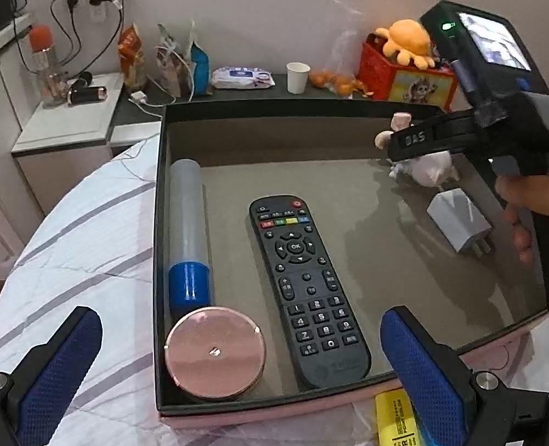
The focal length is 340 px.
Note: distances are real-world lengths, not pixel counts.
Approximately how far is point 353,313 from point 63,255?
0.677ft

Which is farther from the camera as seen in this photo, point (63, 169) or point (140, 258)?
point (63, 169)

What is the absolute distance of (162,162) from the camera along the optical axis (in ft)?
0.726

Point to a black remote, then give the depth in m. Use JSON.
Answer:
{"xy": [310, 295], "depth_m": 0.202}

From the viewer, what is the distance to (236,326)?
147 mm

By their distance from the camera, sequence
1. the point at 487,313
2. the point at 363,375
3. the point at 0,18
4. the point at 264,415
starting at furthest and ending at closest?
the point at 0,18, the point at 487,313, the point at 363,375, the point at 264,415

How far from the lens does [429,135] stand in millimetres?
193

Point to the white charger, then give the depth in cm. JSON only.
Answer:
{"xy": [459, 220], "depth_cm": 24.8}

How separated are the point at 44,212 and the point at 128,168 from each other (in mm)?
845

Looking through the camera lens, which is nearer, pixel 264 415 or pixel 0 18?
pixel 264 415

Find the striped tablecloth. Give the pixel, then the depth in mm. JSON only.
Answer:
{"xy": [93, 246], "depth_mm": 224}

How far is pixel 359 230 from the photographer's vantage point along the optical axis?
0.261m

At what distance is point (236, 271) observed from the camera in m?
0.225

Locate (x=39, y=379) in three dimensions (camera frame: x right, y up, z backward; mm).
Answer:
(-57, -40, -63)

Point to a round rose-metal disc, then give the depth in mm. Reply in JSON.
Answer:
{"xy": [214, 353], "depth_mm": 138}

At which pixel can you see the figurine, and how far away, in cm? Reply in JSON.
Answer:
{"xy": [428, 167], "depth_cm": 26.9}

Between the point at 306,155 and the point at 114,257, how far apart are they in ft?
0.622

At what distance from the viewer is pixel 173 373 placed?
5.10 inches

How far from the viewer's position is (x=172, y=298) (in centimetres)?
18.3

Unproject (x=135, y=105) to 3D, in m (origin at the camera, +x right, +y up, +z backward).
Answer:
(-0.407, 0.350, -0.901)

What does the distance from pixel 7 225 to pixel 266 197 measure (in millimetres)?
833

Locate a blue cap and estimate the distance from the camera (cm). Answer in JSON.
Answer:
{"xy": [190, 286], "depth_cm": 18.8}

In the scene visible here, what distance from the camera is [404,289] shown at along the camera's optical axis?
229 millimetres
